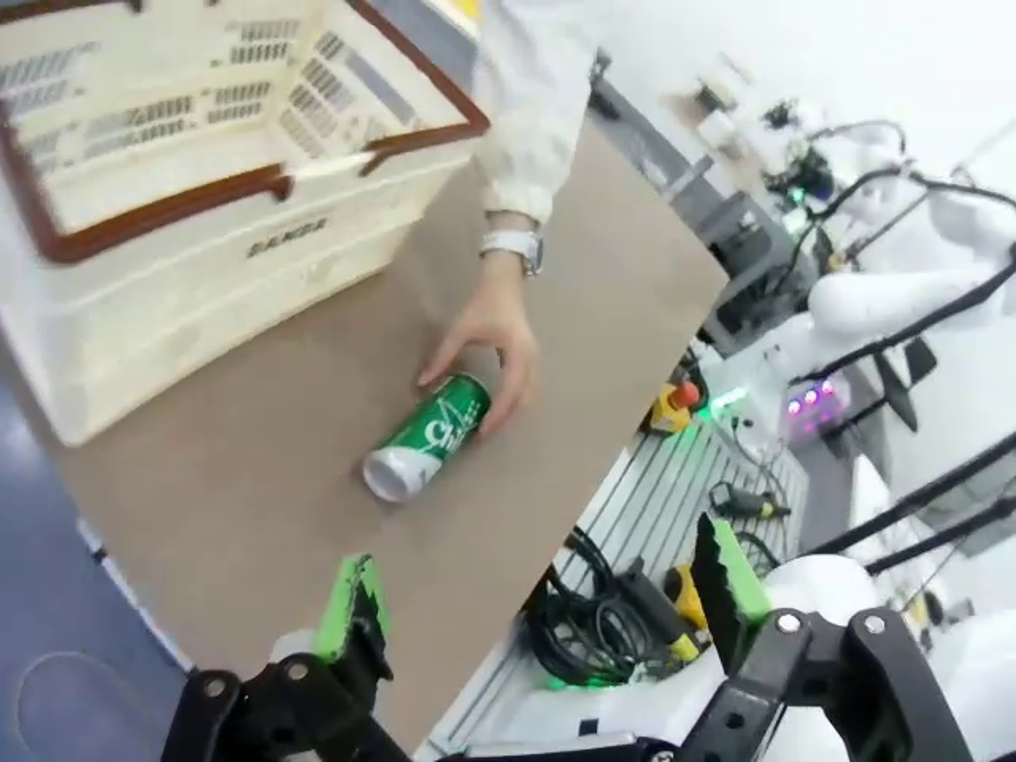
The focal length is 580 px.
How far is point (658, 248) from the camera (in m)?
1.025
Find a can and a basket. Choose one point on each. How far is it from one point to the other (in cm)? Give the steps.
Can: pixel (407, 461), depth ~ 44.6 cm
Basket: pixel (219, 162), depth ~ 52.4 cm
Gap in the image plane ~ 37.5 cm
Depth gap = 52.4 - 44.6 = 7.8 cm
Total distance = sqrt(gap in the image plane**2 + depth gap**2) = sqrt(37.5**2 + 7.8**2) = 38.3 cm
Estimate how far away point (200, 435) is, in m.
0.398
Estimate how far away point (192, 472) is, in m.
0.382
